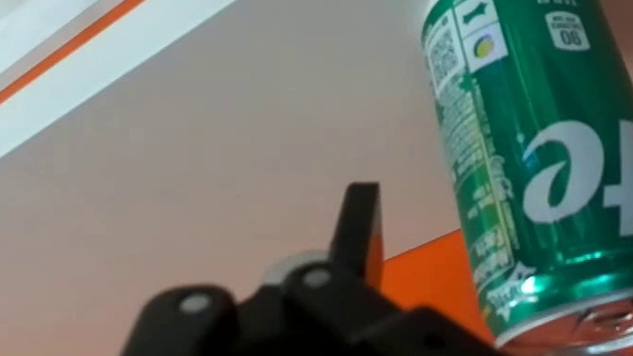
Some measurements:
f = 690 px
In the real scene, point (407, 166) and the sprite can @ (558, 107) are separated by 13.8 cm, point to point.
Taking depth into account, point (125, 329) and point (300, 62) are 26.2 cm apart.
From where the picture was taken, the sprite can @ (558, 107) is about 16.1 cm away.
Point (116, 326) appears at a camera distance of 43.2 cm.
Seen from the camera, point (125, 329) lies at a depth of 43.7 cm.
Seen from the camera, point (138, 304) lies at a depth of 40.6 cm.
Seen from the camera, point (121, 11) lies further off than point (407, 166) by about 45.5 cm.
